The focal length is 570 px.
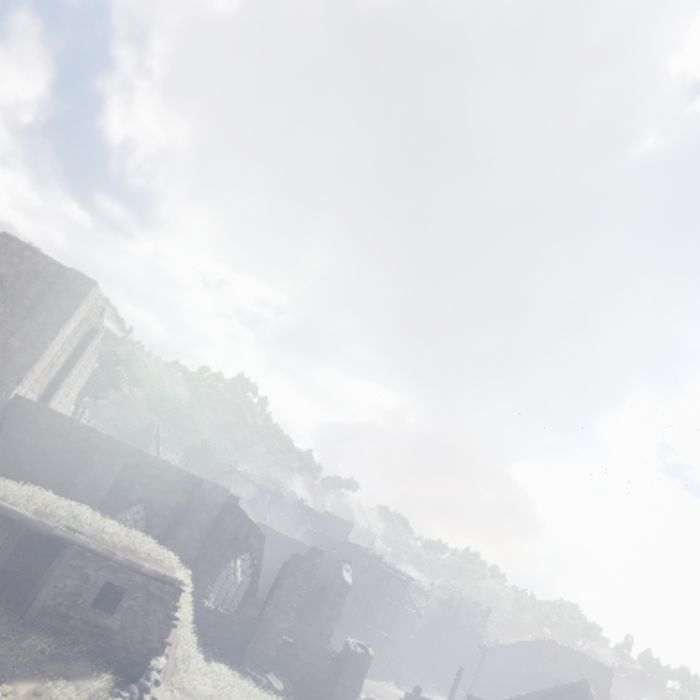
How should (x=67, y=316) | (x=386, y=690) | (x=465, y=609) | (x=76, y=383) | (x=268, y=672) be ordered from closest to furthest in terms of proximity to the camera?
(x=268, y=672) → (x=67, y=316) → (x=76, y=383) → (x=386, y=690) → (x=465, y=609)

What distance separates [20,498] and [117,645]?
5.65 meters

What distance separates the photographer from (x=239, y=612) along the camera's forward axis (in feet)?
88.0

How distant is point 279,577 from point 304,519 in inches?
1756

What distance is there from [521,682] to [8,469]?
5388 centimetres

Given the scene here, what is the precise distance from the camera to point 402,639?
54.0m

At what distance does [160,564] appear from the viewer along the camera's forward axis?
1951cm

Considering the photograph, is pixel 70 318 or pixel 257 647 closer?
pixel 257 647

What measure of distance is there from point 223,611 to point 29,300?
1651cm

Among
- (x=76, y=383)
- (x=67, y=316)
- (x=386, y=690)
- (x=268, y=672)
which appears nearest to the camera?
(x=268, y=672)

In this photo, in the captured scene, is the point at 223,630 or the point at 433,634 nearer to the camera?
the point at 223,630

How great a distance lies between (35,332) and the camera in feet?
90.3

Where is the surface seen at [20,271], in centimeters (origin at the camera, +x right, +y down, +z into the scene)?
(-1433, -318, 2835)

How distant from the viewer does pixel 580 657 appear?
51799 millimetres

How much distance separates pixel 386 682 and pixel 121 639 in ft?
129

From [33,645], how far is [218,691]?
6774mm

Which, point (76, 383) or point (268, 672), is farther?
point (76, 383)

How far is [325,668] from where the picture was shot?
27.0 metres

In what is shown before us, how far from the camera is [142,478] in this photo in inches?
1074

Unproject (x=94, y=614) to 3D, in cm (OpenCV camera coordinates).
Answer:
(-759, 818, 1793)

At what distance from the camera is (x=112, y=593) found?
79.6 ft

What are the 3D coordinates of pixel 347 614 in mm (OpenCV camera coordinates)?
(40, 22894, 47551)

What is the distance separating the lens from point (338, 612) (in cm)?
3438
